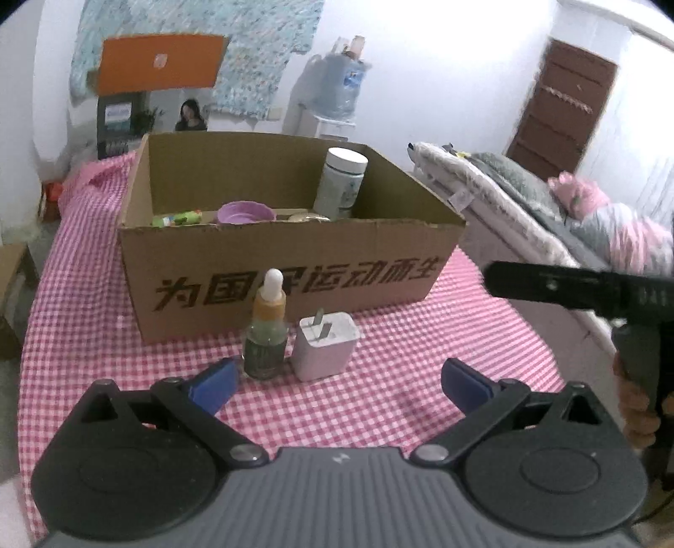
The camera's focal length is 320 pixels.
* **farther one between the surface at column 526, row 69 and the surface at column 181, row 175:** the surface at column 526, row 69
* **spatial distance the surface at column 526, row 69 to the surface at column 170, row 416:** 3507 mm
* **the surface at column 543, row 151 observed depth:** 2405 mm
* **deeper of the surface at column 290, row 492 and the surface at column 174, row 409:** the surface at column 174, row 409
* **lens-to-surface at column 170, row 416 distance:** 74 mm
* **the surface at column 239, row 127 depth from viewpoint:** 1672 mm
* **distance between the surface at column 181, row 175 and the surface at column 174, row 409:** 353 mm
